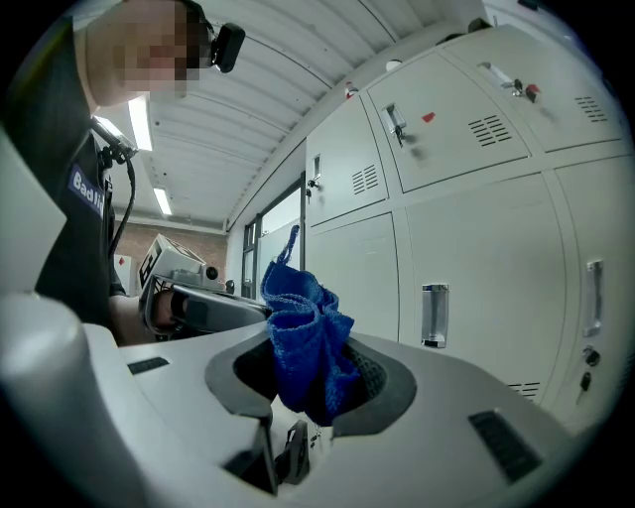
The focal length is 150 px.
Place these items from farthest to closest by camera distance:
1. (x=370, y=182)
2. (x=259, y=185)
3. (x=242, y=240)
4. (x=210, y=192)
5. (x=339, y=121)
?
(x=242, y=240)
(x=210, y=192)
(x=259, y=185)
(x=339, y=121)
(x=370, y=182)

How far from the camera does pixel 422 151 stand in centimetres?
23.4

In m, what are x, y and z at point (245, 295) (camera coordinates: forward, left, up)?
(3.386, 1.745, -1.090)

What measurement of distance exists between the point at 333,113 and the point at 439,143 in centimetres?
43.5

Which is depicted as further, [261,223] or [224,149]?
[261,223]

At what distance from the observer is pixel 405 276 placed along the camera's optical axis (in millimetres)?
253

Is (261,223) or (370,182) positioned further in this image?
(261,223)

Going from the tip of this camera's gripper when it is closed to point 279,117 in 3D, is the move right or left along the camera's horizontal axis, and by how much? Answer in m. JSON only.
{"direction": "left", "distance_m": 0.402}

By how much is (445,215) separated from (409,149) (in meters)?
0.167

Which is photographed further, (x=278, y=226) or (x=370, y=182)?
(x=278, y=226)

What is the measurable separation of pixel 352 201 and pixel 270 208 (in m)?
2.744

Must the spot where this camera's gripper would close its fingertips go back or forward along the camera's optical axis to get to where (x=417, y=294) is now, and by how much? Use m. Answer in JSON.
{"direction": "forward", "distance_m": 0.125}

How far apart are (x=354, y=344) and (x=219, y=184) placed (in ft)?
10.365

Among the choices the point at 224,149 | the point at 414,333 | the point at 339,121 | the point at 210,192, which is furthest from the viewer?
the point at 210,192

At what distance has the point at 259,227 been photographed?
3141 millimetres

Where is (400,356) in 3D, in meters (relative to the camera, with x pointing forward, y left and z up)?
(0.060, -0.042, -0.053)

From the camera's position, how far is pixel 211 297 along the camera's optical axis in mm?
108

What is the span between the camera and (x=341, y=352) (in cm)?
7.7

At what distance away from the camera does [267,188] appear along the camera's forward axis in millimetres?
2304

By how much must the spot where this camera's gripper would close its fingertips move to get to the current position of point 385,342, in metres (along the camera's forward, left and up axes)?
(-0.031, -0.047, -0.001)

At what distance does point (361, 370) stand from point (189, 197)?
3.882m

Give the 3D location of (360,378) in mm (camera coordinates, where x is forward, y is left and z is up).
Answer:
(63, -23, -68)

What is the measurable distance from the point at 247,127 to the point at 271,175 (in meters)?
0.735

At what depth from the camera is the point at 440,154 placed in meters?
0.208

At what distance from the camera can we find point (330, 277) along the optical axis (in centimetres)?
39.3

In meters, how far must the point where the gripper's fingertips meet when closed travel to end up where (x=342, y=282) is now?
0.266

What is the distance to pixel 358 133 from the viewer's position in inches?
14.24
